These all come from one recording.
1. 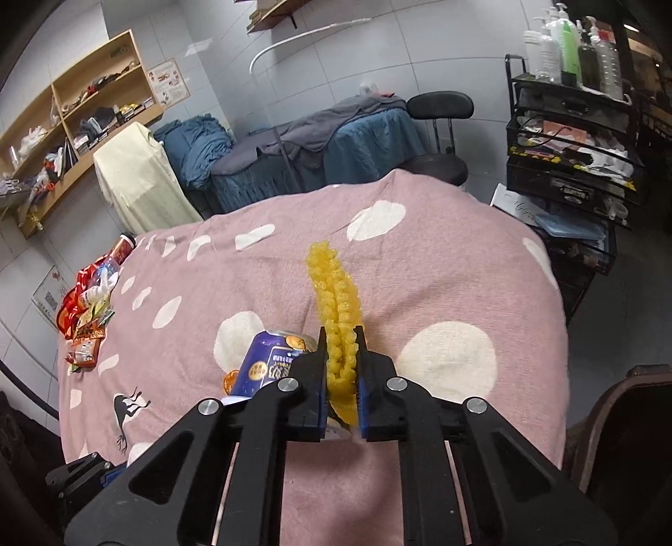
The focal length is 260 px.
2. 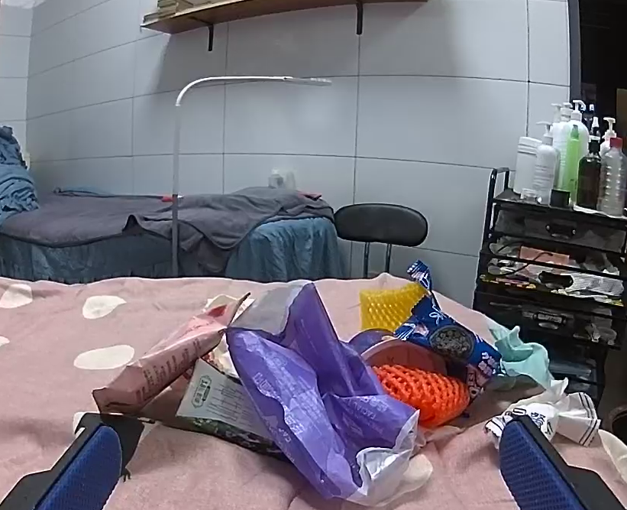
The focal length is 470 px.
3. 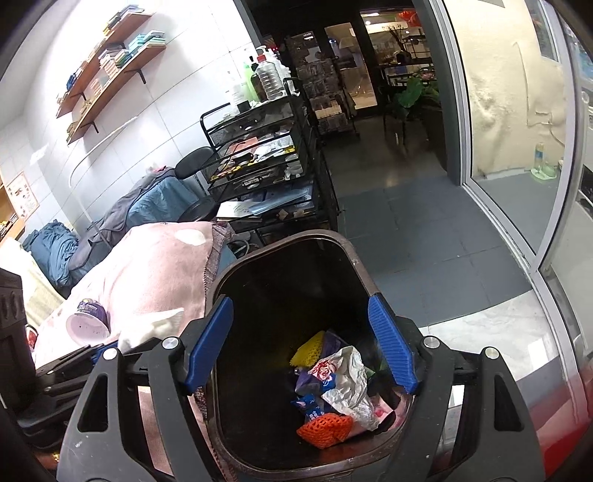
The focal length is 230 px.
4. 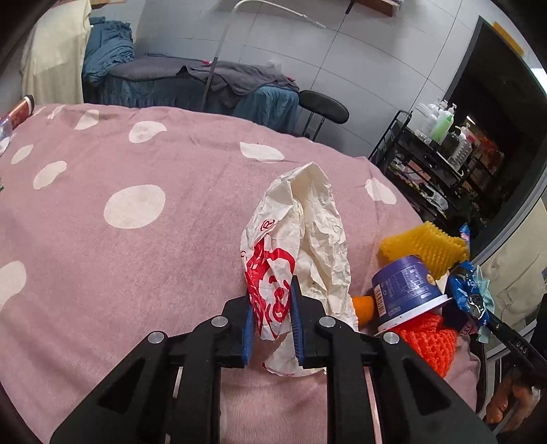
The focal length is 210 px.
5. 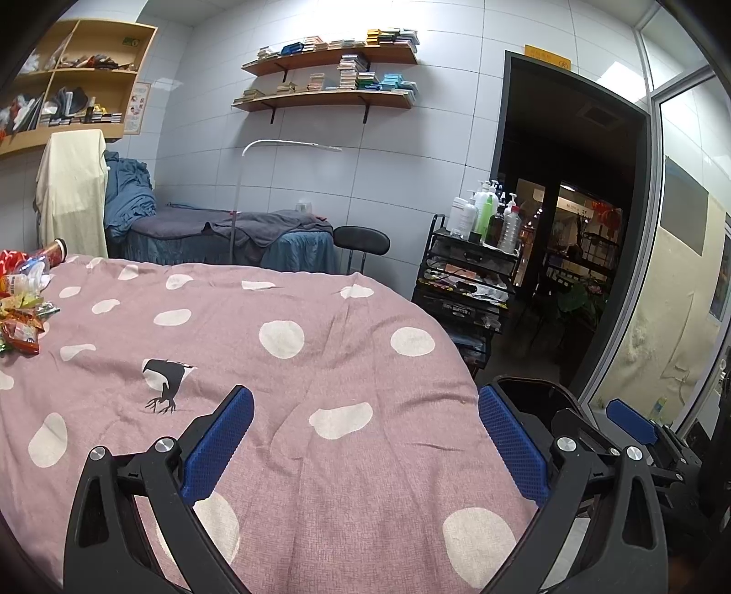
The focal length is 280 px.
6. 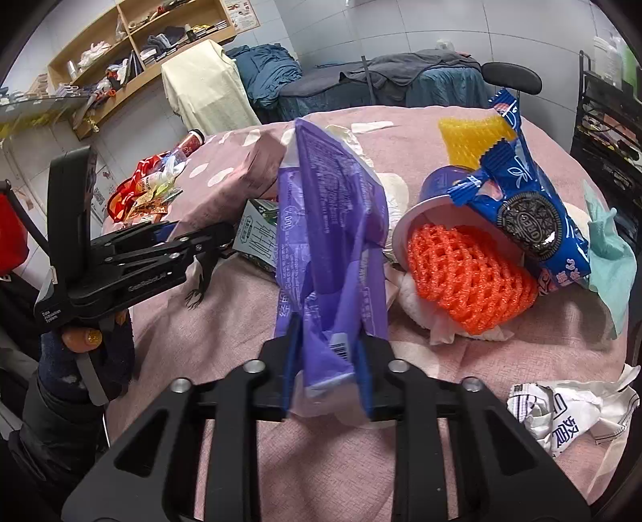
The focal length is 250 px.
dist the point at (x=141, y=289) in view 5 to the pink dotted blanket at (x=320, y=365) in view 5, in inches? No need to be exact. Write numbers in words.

eighteen inches

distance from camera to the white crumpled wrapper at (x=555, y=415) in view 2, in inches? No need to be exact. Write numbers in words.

eleven inches

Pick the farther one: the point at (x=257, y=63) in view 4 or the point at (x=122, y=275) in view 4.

the point at (x=257, y=63) in view 4

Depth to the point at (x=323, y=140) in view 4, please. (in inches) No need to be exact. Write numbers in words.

fifty inches

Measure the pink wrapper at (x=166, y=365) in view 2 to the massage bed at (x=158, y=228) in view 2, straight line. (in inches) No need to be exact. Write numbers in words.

thirty-six inches

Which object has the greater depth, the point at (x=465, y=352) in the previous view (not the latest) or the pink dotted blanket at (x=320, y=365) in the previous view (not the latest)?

the point at (x=465, y=352) in the previous view (not the latest)

